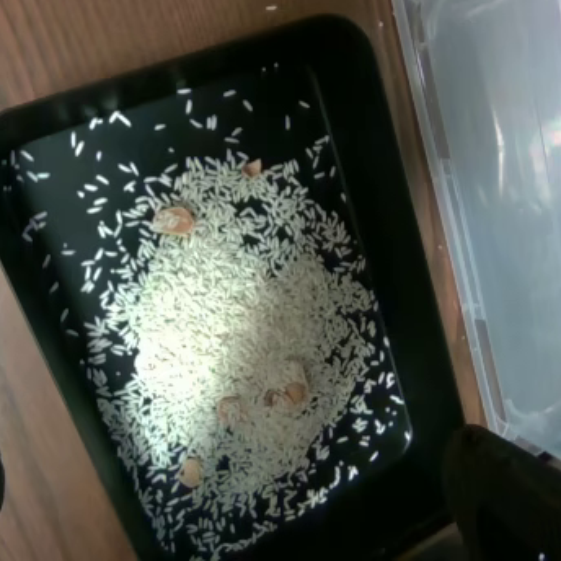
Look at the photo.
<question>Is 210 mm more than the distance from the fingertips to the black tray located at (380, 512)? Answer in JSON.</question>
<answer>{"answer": false}</answer>
